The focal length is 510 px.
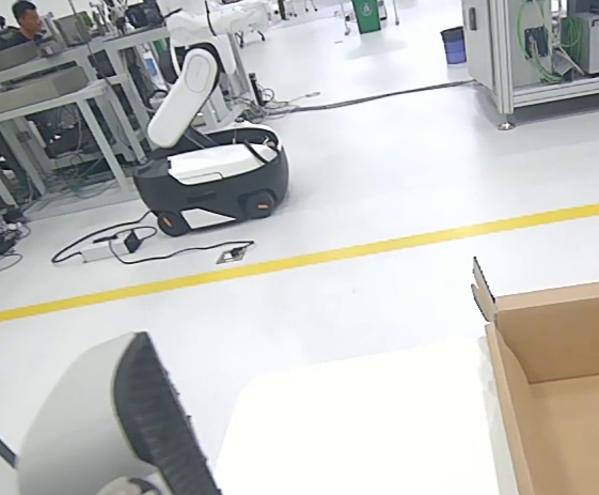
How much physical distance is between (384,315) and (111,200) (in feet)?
7.72

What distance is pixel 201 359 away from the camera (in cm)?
180.3

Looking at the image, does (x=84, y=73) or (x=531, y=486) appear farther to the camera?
(x=84, y=73)

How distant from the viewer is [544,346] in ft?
1.23

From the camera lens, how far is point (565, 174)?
2.22 m

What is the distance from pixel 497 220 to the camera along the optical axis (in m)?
2.04

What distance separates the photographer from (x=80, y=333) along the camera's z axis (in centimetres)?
222.5

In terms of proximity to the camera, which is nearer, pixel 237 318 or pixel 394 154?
pixel 237 318

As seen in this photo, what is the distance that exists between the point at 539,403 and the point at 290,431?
0.21 metres

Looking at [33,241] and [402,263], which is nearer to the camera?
[402,263]

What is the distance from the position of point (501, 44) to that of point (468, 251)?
58.92 inches

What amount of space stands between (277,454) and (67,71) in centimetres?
367.8

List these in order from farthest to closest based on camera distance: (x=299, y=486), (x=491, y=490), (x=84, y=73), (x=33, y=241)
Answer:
(x=84, y=73), (x=33, y=241), (x=299, y=486), (x=491, y=490)

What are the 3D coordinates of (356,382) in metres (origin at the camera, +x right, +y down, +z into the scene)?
(0.049, 0.120, 0.456)

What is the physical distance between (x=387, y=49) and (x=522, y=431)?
5232 mm

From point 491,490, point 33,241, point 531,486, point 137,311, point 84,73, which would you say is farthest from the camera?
point 84,73

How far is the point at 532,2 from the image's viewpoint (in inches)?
109.52

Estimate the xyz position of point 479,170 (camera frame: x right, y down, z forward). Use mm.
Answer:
(867, -385, 2486)

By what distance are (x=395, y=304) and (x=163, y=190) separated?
1379 millimetres

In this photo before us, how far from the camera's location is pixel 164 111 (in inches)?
104.96

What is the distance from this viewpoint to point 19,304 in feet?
8.74

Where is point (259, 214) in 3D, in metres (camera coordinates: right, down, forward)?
(-0.186, -0.155, 2.693)

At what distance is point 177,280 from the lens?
2372mm
